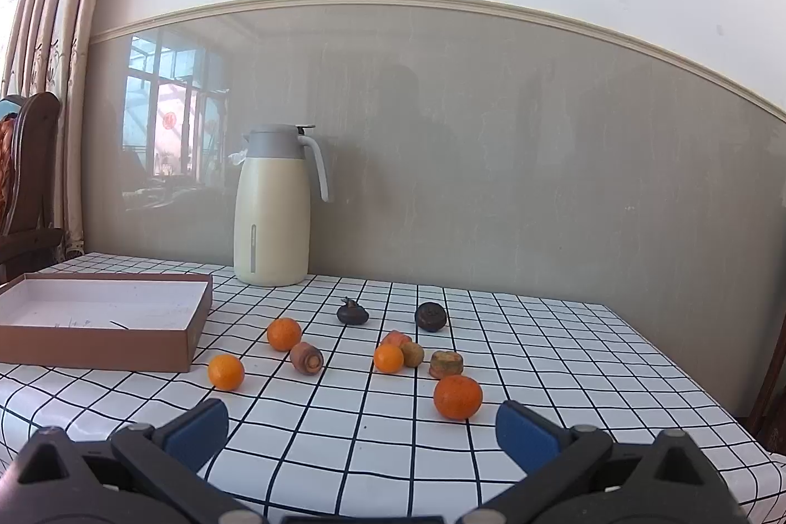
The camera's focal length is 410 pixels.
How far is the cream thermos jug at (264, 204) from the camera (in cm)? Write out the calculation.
True span: about 13.1 cm
Edges: (234, 203), (310, 206)
Span in pixels = sqrt((310 - 234)^2 + (206 - 203)^2) = 76 px
Distance from the camera = focal length * true span / span in pixels = 410 * 13.1 / 76 = 70.7 cm
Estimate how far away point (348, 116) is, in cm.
72.3
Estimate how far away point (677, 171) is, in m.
0.648
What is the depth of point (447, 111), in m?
0.696
